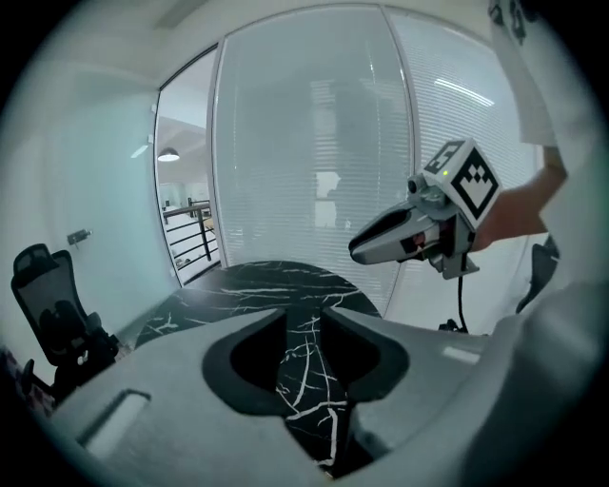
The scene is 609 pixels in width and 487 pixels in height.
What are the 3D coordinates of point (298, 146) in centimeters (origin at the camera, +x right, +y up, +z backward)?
(-2.9, 45.3, -62.7)

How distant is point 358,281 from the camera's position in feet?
2.509

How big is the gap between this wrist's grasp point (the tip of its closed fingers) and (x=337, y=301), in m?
0.434

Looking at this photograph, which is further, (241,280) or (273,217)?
(273,217)

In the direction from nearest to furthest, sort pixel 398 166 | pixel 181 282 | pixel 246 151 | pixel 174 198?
pixel 398 166 → pixel 246 151 → pixel 181 282 → pixel 174 198

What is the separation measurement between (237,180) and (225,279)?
551 millimetres

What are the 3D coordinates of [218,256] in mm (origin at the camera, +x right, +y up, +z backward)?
(-1464, -281, -2235)

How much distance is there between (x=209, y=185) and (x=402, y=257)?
103.2cm

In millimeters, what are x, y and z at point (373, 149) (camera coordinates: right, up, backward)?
(314, 410, -553)

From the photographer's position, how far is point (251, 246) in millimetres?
868

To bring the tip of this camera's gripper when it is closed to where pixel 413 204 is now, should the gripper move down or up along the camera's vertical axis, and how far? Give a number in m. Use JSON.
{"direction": "up", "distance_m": 0.101}

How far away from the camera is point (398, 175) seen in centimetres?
55.9

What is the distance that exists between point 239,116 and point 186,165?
193.0 centimetres

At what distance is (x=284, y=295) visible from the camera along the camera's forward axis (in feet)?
1.730

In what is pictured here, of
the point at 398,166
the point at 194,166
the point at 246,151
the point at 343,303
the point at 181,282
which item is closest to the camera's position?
the point at 343,303

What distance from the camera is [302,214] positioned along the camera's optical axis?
728mm

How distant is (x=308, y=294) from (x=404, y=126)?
2.816ft

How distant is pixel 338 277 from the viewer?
636 millimetres

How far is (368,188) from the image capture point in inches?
24.15

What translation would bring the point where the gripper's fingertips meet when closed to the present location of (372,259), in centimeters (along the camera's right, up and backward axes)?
(7.8, 2.9, -5.9)

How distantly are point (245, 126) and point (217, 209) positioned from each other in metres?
0.532

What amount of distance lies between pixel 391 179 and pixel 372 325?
27.76 inches

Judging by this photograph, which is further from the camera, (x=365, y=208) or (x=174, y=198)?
(x=174, y=198)

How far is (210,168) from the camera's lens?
755 millimetres

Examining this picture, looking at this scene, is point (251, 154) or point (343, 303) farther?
point (251, 154)

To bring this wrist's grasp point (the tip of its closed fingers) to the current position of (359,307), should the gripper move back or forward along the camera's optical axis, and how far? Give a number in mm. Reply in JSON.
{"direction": "forward", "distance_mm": 344}

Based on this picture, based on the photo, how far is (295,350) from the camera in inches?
12.51
